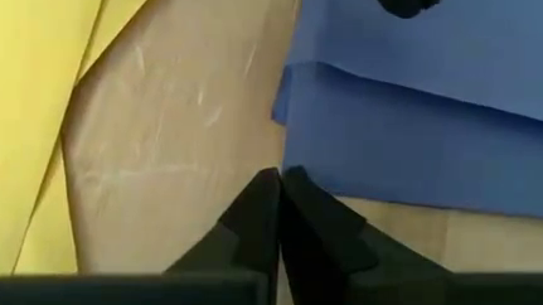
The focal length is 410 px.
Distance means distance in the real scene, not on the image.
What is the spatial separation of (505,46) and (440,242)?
61 millimetres

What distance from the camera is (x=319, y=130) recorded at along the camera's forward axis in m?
0.121

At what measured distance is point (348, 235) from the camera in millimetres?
72

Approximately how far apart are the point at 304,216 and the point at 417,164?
5.4 centimetres

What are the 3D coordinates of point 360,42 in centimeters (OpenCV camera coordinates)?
(2.7, -3.3, 12.3)

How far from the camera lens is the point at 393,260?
0.064 m

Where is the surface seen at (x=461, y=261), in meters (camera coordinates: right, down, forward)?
(0.052, 0.030, 0.118)

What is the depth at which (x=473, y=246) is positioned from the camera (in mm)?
118

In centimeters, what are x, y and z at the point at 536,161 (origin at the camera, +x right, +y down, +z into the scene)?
(7.5, 0.2, 12.1)

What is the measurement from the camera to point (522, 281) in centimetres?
3.7

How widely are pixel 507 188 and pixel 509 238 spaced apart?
0.045 ft

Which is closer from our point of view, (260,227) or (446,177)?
(260,227)

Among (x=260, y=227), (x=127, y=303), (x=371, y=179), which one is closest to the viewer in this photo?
(x=127, y=303)

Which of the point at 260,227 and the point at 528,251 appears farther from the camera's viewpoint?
the point at 528,251

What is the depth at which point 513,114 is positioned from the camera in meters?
0.123

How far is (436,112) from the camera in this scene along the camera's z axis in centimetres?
12.2

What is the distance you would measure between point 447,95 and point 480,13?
0.028 metres

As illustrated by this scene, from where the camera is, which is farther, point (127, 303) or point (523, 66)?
point (523, 66)

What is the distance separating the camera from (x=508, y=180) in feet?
0.392

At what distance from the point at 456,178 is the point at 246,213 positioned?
7.0 centimetres

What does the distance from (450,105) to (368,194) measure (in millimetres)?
37

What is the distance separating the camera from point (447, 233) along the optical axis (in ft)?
0.389

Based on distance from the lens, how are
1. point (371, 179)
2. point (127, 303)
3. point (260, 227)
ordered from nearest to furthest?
point (127, 303) → point (260, 227) → point (371, 179)
